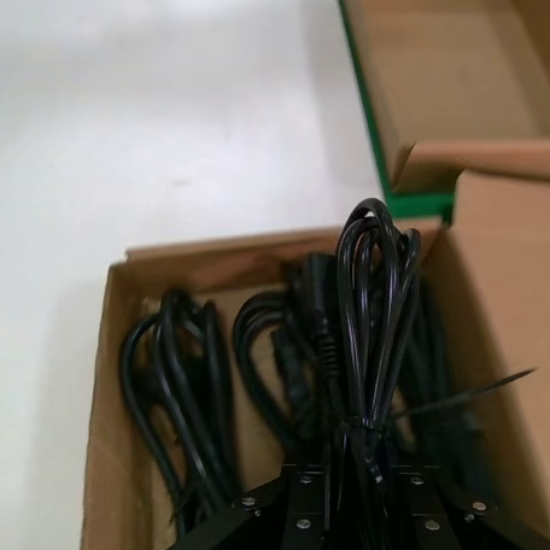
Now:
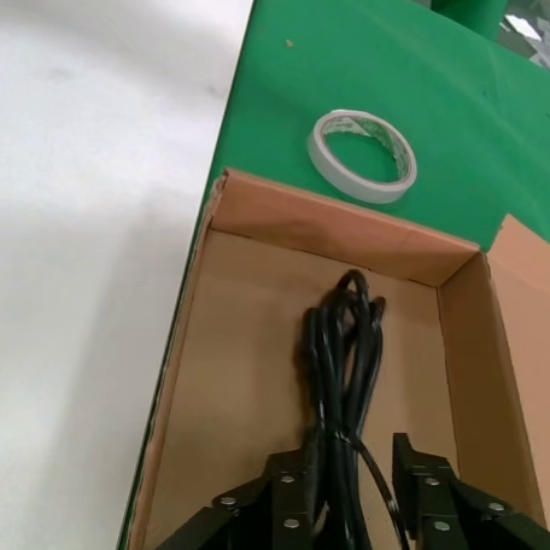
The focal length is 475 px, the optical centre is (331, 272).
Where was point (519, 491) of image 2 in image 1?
out of view
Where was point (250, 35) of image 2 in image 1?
out of view
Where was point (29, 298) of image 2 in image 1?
[270, 44]
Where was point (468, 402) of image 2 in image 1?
[548, 42]
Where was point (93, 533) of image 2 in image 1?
[355, 128]
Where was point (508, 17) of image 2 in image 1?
out of view
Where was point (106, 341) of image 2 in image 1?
[318, 55]
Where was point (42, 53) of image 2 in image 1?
out of view
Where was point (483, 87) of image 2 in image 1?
out of view
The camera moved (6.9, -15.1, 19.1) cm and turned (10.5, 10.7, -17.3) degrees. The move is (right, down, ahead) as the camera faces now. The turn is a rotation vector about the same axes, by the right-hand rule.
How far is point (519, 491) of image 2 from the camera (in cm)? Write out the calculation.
Same point in image 1: out of view, so can't triangulate
Depth ≈ 24.3 cm
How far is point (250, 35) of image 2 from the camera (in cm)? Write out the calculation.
Same point in image 1: out of view, so can't triangulate
Depth ≈ 42.0 cm
